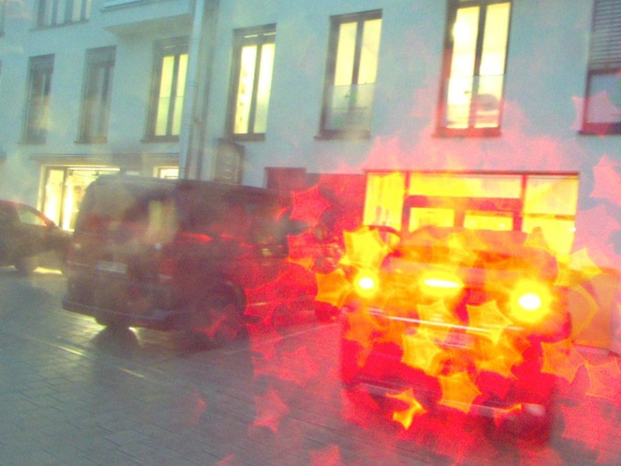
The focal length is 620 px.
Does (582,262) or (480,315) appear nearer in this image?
(480,315)

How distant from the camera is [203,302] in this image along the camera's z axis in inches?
281

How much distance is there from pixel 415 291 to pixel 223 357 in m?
3.04

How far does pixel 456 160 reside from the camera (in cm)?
1128

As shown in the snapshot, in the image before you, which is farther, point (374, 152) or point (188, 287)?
point (374, 152)

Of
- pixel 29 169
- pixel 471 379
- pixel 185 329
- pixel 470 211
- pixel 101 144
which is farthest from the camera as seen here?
pixel 29 169

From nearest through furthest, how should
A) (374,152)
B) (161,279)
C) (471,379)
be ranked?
(471,379) < (161,279) < (374,152)

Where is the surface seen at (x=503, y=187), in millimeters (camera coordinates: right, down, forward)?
(3453, -777, 11252)

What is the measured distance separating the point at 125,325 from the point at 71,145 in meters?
11.1

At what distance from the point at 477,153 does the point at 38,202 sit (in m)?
12.3

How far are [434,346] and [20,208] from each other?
15701 millimetres

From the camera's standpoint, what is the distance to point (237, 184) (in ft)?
44.2

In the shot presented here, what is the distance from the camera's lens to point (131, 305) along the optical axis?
22.9ft

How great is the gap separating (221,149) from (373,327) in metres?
8.67

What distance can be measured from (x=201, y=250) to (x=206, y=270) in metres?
0.24

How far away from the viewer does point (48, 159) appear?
16.9 m

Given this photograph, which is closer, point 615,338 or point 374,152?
point 615,338

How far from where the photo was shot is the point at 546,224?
35.4 feet

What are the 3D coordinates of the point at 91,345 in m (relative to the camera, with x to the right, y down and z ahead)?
(-2.59, 1.27, 7.21)

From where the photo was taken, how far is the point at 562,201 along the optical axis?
1075 cm

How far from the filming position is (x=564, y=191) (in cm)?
1070

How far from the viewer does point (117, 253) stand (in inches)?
278

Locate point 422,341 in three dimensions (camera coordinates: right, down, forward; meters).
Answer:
(0.88, 0.83, 4.86)
